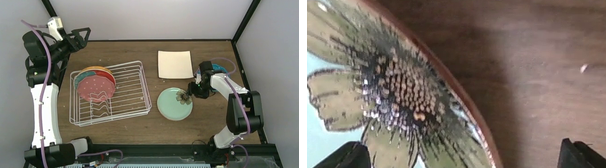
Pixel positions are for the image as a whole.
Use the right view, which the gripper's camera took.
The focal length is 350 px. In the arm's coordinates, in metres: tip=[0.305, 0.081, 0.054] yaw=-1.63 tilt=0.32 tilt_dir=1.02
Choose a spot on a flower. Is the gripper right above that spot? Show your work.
Flower: at (394, 90)
Going straight down, the gripper lands at: (482, 124)
Offset right in the picture ≈ -0.035 m
Offset up in the picture ≈ 0.004 m
Picture right, in the arm's axes = (cos(yaw), sin(yaw)) = (cos(-1.63), sin(-1.63)) = (-0.059, -0.998)
Picture up, in the arm's axes = (-sin(yaw), cos(yaw)) = (0.998, -0.059)
Move = offset right × picture right + offset up × picture up = -0.035 × (-0.059, -0.998) + 0.004 × (0.998, -0.059) = (0.006, 0.035) m
New position = tip + move = (0.305, 0.081) + (0.006, 0.035) = (0.311, 0.116) m
Length of the move = √(0.006² + 0.035²) = 0.036 m
Lined up (within 0.02 m)? 0.036 ≥ 0.02, so no
